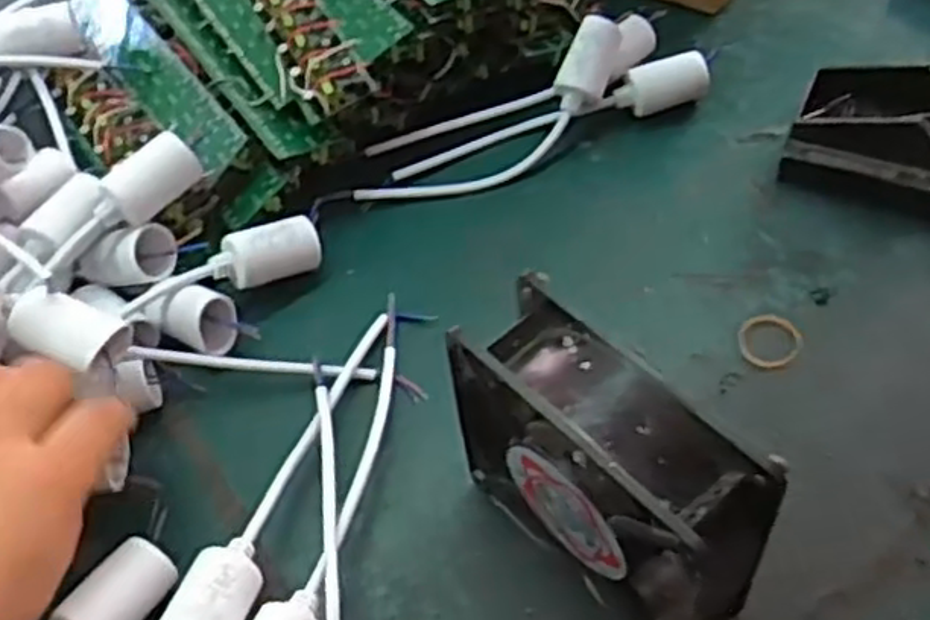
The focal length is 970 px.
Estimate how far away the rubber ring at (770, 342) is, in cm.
46.2
